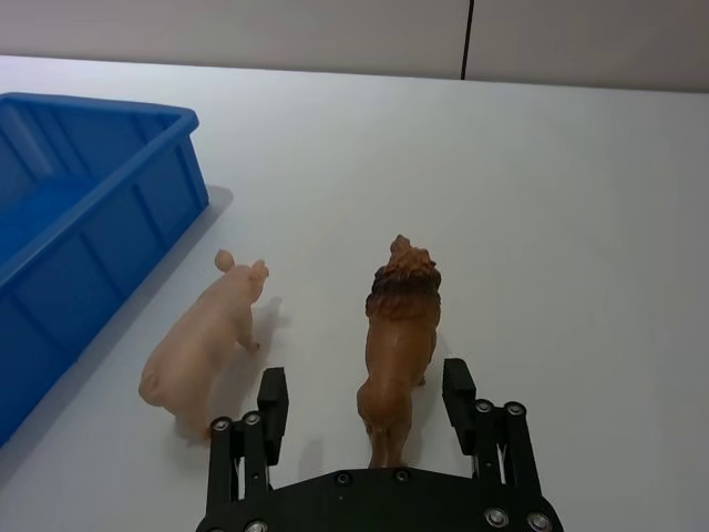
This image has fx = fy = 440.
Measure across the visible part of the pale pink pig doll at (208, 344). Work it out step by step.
Actual size ≈ 8.8 cm
Edge pixels: (170, 411), (257, 260)
Apparent size = √((257 - 170)² + (411 - 260)²) = 174 px
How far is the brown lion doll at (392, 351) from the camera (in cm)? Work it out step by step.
Actual size ≈ 2.7 cm
Edge pixels: (366, 349), (431, 355)
Apparent size = √((431 - 366)² + (355 - 349)²) = 65 px
Depth = focal length · actual size / apparent size = 440 · 2.7 / 65 = 18.3 cm
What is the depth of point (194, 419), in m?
0.196
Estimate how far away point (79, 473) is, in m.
0.203
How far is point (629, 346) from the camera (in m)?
0.238
